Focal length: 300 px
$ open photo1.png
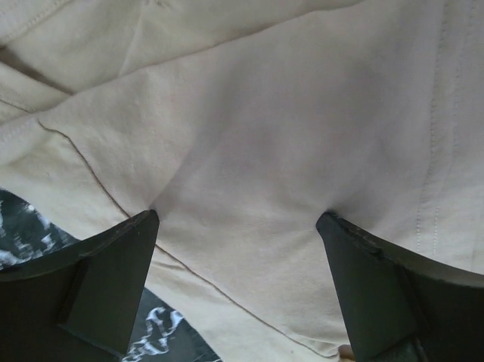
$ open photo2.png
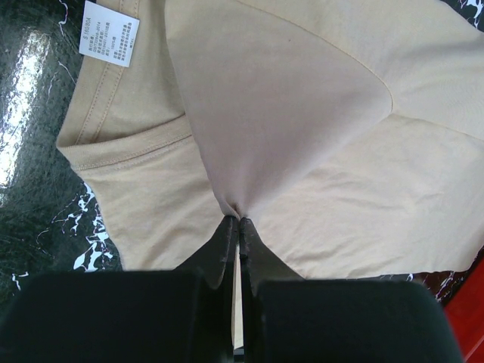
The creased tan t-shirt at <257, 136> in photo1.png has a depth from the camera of 130 millimeters.
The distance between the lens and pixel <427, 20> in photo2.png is 283 millimeters.
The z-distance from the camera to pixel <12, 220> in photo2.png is 215 millimeters.
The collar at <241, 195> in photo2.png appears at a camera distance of 159 millimeters.
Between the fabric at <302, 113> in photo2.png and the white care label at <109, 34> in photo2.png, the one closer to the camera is the white care label.
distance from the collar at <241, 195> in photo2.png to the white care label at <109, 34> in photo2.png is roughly 136 millimeters
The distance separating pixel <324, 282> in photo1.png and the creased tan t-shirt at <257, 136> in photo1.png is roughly 95 millimeters.
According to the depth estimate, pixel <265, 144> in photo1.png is 132 millimeters from the camera.
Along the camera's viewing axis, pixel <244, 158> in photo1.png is 136 millimeters out.
